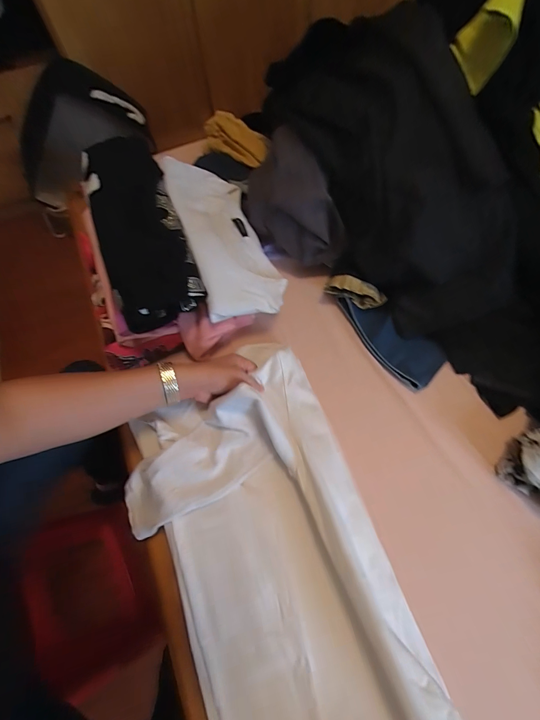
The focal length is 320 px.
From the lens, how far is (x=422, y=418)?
550mm

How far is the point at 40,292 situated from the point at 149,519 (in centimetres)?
139.2

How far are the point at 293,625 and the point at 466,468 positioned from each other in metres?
0.345

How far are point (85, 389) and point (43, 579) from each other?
0.538m

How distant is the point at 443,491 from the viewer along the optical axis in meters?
0.526

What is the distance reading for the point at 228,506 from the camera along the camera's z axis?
19.09 inches

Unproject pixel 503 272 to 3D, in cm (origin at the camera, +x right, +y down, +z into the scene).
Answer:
(36.8, -13.8, 51.2)

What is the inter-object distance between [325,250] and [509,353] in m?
0.362

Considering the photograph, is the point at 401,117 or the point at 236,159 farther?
the point at 236,159

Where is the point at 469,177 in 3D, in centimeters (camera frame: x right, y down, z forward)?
(29.4, -26.9, 47.7)

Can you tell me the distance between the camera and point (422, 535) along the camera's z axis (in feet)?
1.709

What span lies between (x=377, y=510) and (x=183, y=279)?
1.626 feet

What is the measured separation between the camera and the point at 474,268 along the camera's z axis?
1.730 feet

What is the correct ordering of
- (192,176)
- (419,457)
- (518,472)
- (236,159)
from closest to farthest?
(518,472) → (419,457) → (192,176) → (236,159)

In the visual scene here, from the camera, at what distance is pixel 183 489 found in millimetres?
489

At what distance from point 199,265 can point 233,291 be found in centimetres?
7.0

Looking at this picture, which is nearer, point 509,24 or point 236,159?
point 509,24

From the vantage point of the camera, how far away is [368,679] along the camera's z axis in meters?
0.391

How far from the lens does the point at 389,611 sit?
16.43 inches

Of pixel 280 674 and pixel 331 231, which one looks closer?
pixel 280 674

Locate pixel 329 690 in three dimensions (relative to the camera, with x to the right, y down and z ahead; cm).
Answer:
(7.3, 40.7, 39.9)

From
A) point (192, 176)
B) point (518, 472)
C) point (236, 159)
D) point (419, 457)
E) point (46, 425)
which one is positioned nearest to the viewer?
point (46, 425)

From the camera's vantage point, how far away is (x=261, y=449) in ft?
1.711
